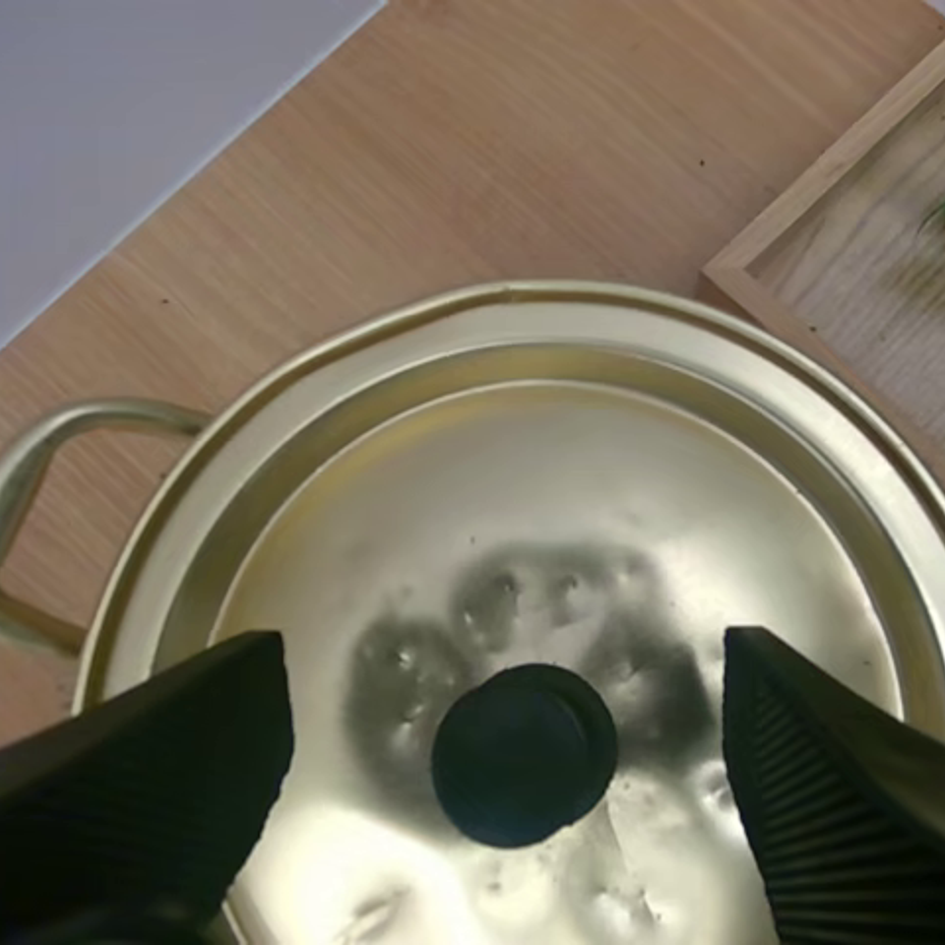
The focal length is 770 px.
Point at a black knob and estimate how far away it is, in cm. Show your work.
Location: (522, 753)
Endpoints: (482, 684), (563, 826)
Apparent span = √((563 − 482)² + (826 − 684)²) = 163 px
True span ≈ 2.3 cm
Distance from the camera = focal length × true span / apparent span = 770 × 2.3 / 163 = 10.9 cm
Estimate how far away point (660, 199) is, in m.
0.232
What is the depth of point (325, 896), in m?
0.135
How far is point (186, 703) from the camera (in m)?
0.088
